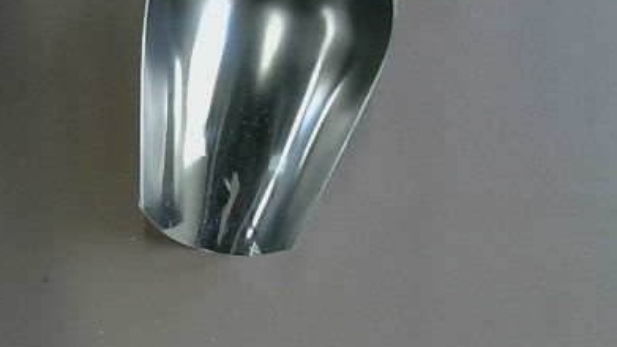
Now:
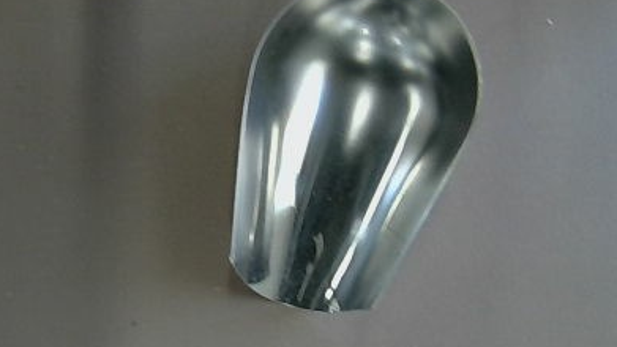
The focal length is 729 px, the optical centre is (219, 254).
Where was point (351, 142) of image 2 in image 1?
[263, 72]
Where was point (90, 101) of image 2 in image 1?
out of view
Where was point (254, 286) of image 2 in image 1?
[169, 232]
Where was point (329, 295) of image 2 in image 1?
[249, 237]
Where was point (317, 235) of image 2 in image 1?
[232, 174]
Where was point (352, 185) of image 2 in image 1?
[267, 118]
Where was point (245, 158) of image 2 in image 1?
[148, 95]
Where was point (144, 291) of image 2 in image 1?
[55, 245]
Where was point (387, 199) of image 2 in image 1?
[304, 130]
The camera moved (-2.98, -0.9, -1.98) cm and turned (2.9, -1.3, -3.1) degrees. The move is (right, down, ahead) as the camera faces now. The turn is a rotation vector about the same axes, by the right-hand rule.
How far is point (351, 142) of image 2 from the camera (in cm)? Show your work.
In image 1: (263, 72)
Lens distortion: small
With the camera's turn undone = (263, 72) rotated by (-2.9, 1.3, 3.1) degrees = (288, 113)
Shift in x = 288 - 351 = -63 px
Pixels from centre = 288 - 219 = 69 px
Depth = (focal length × move right - pixels from centre × move ahead) / shift = (729 × (-2.98) - 69 × (-1.98)) / (-63) = (-2172.42 - (-136.62)) / (-63) = -2035.8 / (-63) = 32.3 cm
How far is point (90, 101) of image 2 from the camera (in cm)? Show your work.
In image 1: out of view, so can't triangulate
Estimated depth ≈ 34.2 cm
